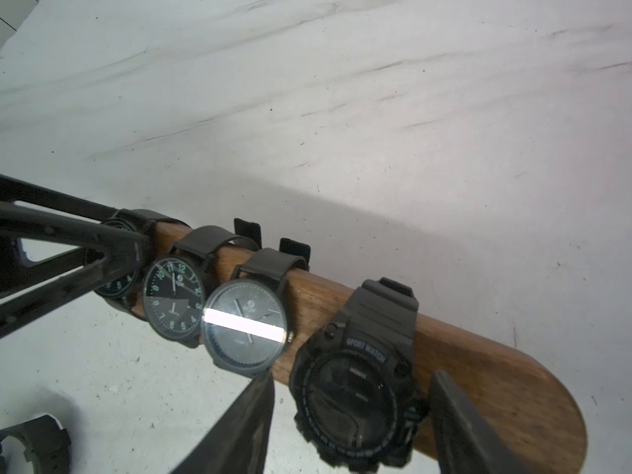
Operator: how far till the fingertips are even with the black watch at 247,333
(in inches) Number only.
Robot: 1.0
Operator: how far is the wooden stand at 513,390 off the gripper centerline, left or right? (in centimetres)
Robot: right: 6.3
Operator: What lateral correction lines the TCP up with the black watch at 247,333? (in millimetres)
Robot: left: 46
